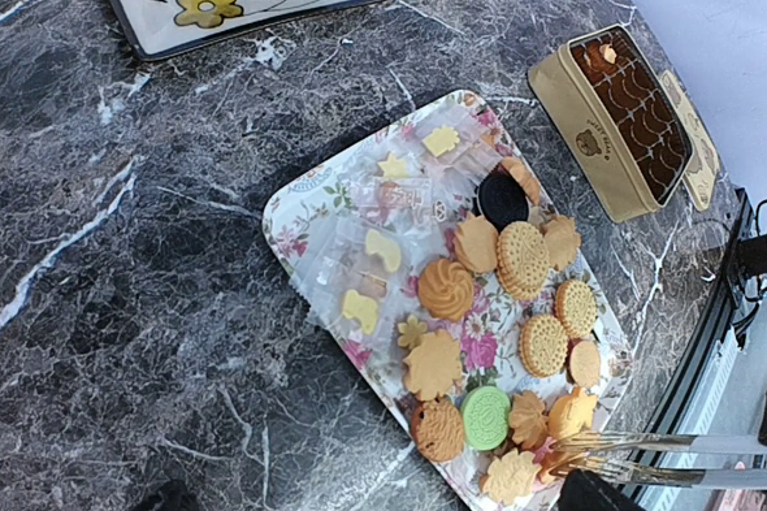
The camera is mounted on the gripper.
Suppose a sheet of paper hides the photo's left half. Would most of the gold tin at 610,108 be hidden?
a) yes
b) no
b) no
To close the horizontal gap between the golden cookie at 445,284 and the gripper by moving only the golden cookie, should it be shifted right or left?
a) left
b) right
a) left
